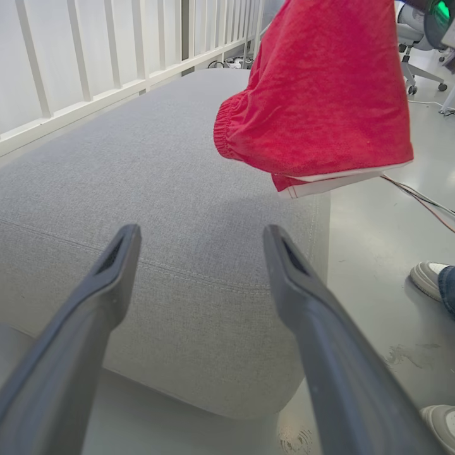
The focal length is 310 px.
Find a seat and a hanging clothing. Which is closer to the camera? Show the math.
Seat: pixel (141, 189), depth: about 42.2 cm
Hanging clothing: pixel (324, 101), depth: about 21.1 cm
Depths: 21.1 < 42.2
Closer: hanging clothing
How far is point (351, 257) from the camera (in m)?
0.84
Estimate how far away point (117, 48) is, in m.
1.12
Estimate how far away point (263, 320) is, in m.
0.32
